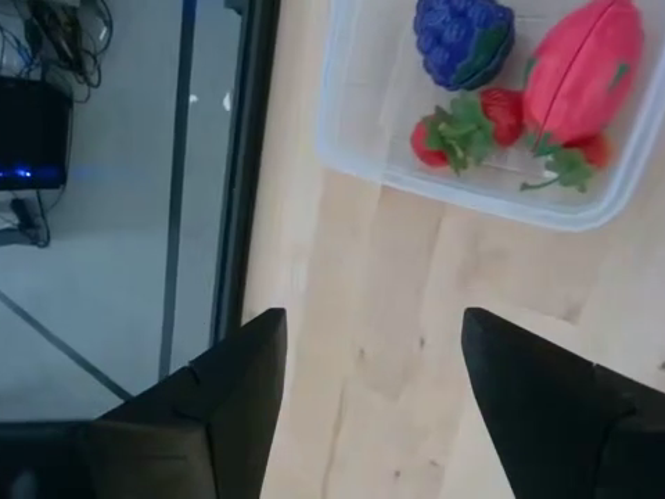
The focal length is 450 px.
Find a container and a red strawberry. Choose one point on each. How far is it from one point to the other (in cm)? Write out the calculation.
Container: at (381, 92), depth ≈ 29.6 cm
Red strawberry: at (502, 101), depth ≈ 23.2 cm
Gap across the image ≈ 6.3 cm
Depth gap = 29.6 - 23.2 = 6.4 cm
Total distance = sqrt(gap across the image^2 + depth gap^2) = sqrt(6.3^2 + 6.4^2) = 9.0 cm
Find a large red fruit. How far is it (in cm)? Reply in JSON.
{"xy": [585, 61], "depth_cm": 19.5}
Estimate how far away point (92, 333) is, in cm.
232.9
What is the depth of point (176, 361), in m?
1.95
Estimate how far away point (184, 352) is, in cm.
190.4
